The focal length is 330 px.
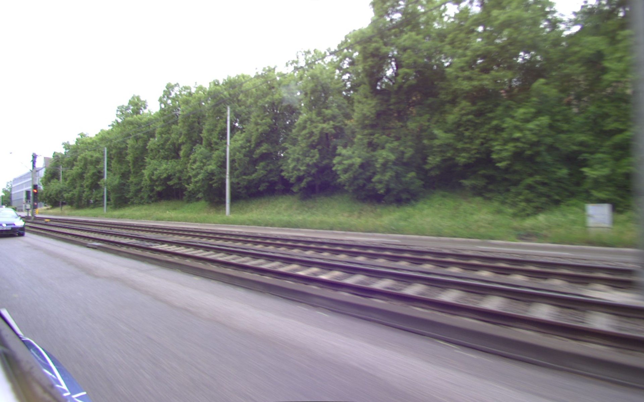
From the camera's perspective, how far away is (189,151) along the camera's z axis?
42891 millimetres

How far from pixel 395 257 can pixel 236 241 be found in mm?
6686

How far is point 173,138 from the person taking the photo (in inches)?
1782

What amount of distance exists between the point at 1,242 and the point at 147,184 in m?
35.8

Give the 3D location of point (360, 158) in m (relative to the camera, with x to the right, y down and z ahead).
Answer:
(3.09, -2.88, 23.99)

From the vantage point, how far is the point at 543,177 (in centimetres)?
1754

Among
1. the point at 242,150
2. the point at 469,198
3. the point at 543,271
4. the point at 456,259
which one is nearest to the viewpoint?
the point at 543,271

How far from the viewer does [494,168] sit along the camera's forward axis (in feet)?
65.7

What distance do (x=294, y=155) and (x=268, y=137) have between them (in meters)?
6.46

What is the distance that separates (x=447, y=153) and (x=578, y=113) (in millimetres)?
6862

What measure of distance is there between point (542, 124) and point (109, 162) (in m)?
66.3

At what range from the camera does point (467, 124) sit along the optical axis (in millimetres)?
19721

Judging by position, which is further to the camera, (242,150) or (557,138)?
(242,150)

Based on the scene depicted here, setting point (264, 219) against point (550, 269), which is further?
point (264, 219)

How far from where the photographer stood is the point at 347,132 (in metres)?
27.4

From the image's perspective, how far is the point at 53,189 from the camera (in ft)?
238

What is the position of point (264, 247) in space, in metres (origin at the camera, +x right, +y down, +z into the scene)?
(-1.95, 1.73, 12.45)

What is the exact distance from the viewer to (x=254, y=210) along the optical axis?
31.7 metres

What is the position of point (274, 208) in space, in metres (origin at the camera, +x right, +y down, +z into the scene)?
(-3.94, 0.77, 30.87)

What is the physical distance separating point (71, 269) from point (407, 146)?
19816mm

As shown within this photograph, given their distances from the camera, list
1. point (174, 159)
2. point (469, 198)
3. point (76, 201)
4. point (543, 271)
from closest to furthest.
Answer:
1. point (543, 271)
2. point (469, 198)
3. point (174, 159)
4. point (76, 201)

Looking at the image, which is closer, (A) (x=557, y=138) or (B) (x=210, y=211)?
(A) (x=557, y=138)

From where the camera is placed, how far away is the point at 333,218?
24.2 meters
